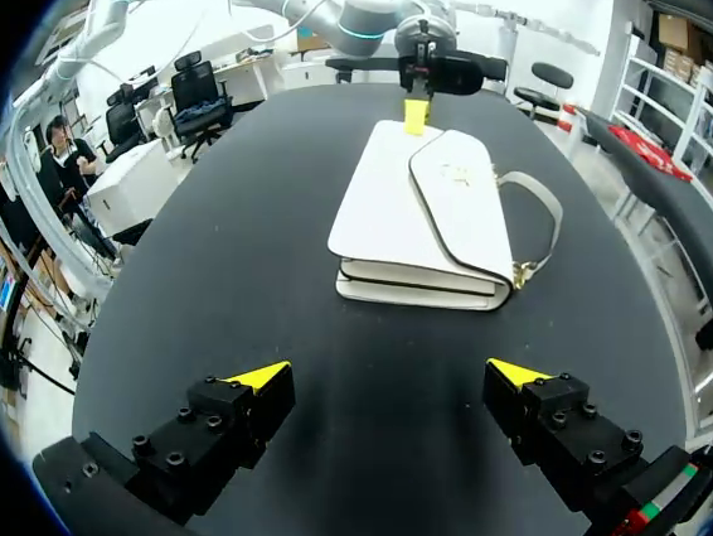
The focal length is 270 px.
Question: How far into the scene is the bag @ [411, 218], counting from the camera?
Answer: 7.0 inches.

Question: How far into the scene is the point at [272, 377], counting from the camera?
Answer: 3.8 inches.

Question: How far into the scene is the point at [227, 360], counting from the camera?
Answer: 7.2 inches.

